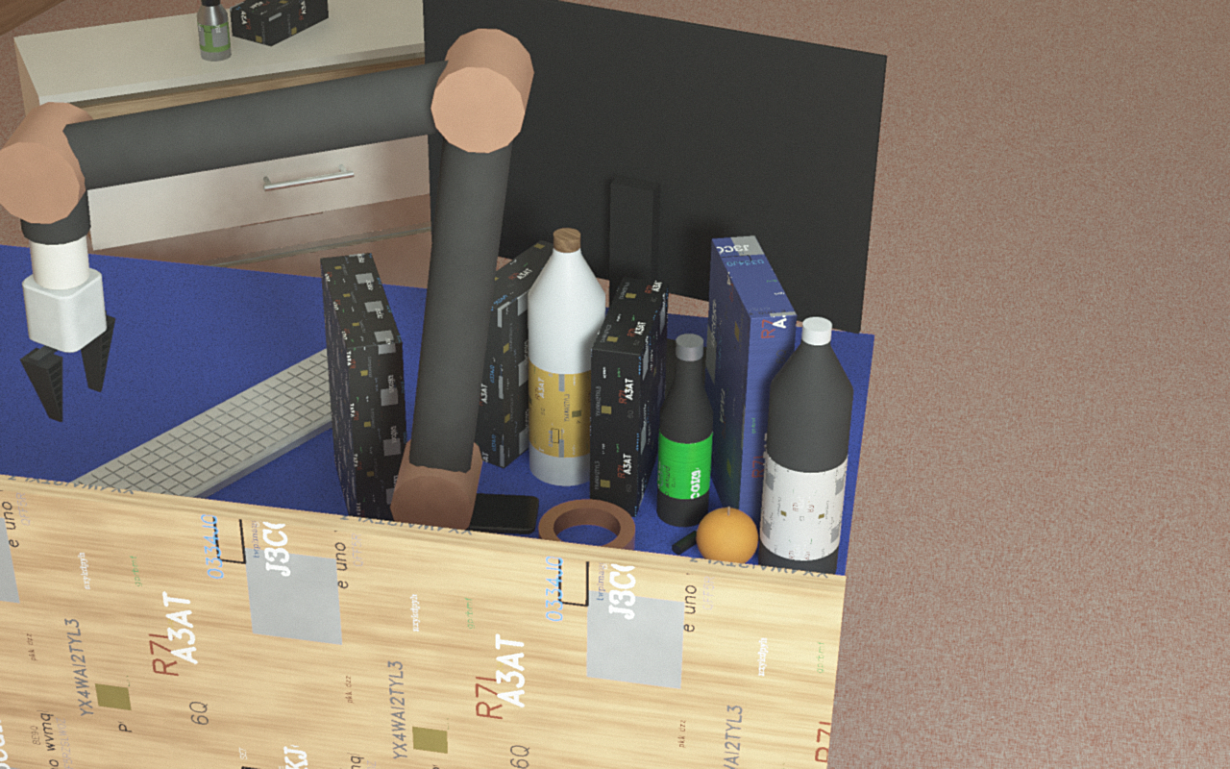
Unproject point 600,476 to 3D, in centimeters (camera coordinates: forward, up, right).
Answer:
(222.8, -10.5, -1.7)

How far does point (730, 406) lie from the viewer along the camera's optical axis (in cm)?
218.2

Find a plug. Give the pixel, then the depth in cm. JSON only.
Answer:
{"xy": [685, 543], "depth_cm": 218.9}

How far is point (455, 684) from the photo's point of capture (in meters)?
1.56

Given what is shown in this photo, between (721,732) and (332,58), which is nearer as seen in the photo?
(721,732)

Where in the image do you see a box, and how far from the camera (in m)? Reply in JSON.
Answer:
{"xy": [627, 392], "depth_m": 2.160}

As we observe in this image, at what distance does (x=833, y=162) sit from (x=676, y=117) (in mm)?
197

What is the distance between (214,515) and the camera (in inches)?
59.53

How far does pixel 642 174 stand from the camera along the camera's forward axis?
236.2cm

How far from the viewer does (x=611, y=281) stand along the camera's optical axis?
95.43 inches

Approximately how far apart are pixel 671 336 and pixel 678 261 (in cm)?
21.2

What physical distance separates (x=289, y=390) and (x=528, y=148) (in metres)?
0.42

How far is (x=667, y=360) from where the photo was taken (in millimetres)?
2525

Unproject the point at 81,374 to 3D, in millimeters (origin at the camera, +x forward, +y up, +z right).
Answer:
(2492, 13, -683)

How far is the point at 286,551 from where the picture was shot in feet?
4.98

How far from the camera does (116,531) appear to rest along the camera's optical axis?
1537 mm

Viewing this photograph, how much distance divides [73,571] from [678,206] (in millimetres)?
1016

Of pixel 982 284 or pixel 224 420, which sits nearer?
pixel 224 420

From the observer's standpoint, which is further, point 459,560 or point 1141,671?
point 1141,671
